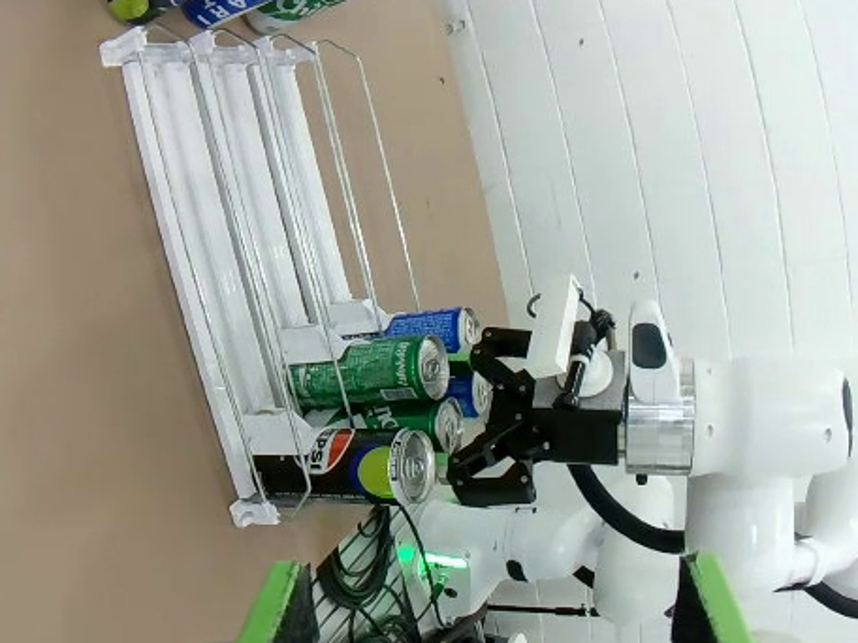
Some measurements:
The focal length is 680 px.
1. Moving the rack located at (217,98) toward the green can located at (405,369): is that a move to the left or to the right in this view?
Right.
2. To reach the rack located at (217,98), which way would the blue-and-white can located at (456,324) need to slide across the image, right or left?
Left.
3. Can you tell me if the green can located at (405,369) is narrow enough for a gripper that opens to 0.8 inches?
No.
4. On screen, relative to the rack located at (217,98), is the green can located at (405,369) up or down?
Down.
